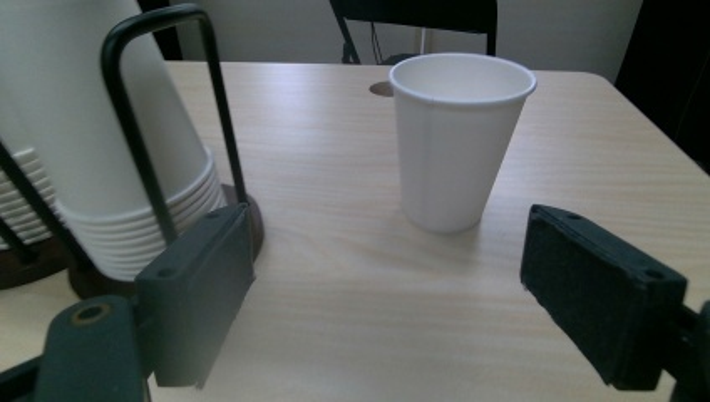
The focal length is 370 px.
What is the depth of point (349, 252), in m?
0.216
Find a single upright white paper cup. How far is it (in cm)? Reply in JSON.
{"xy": [459, 139], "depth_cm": 17.9}
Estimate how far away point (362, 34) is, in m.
1.439
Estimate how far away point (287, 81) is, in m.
0.452
